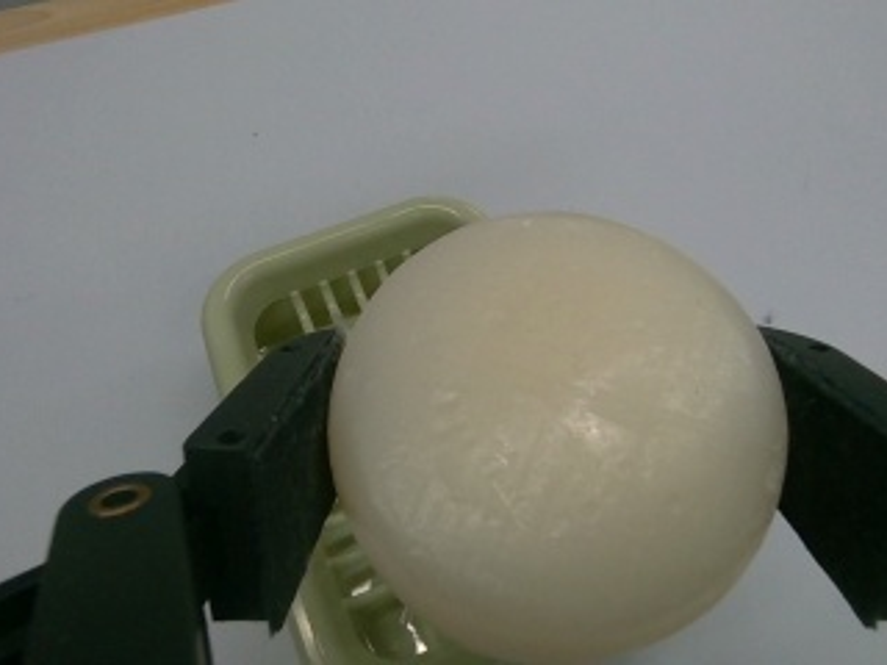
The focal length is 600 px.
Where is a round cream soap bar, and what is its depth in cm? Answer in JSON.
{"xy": [558, 436], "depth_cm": 7.2}
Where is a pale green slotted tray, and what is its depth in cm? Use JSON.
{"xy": [297, 289], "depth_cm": 17.7}
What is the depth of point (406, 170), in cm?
23.1
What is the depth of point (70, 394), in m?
0.182
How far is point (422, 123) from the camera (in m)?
0.243
